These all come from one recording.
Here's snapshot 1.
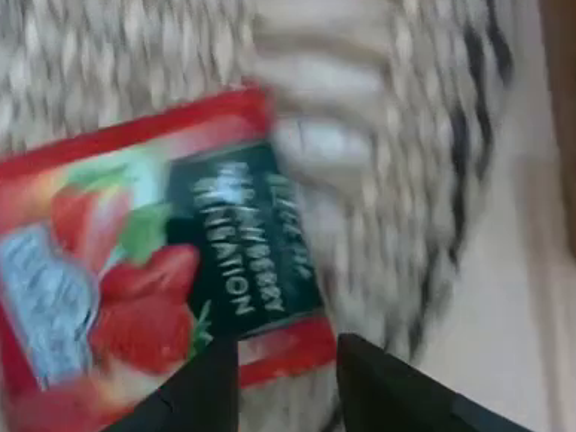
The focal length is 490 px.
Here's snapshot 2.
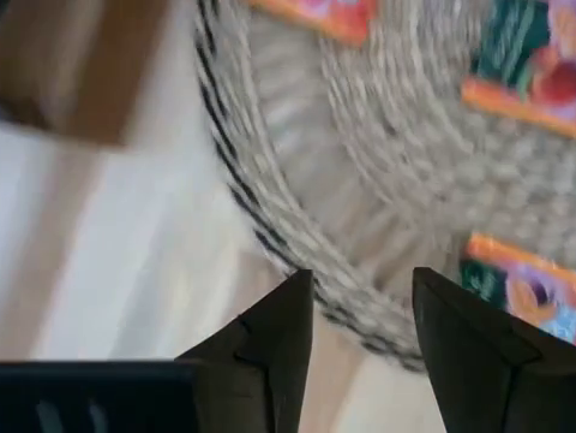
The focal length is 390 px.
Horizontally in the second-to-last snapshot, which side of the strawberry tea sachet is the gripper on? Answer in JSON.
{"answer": "right"}
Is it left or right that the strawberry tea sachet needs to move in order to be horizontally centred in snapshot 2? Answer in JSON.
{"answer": "left"}
